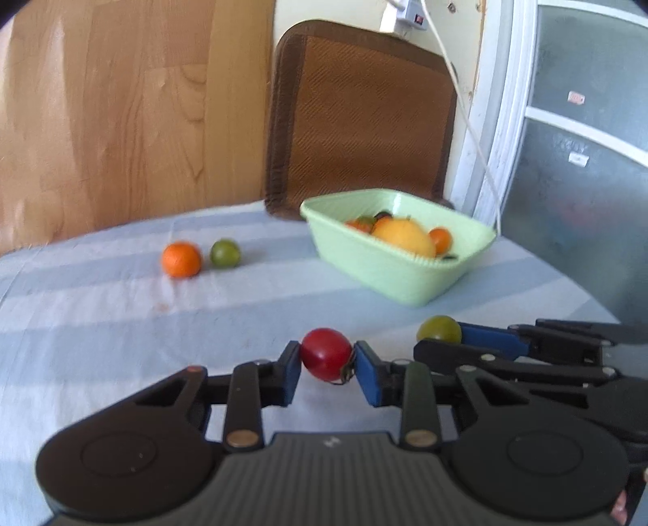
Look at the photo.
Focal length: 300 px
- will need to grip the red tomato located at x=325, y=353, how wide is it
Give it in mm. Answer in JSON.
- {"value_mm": 25}
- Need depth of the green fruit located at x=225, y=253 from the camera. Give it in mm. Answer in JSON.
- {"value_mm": 266}
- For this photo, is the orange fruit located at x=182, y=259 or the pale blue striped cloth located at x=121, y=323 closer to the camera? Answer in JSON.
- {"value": "pale blue striped cloth"}
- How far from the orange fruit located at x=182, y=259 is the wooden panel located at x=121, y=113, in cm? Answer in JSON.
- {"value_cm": 25.8}
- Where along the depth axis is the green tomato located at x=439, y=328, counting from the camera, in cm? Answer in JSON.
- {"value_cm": 16.6}
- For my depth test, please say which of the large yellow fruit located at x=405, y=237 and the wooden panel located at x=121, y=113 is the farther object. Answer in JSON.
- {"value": "wooden panel"}
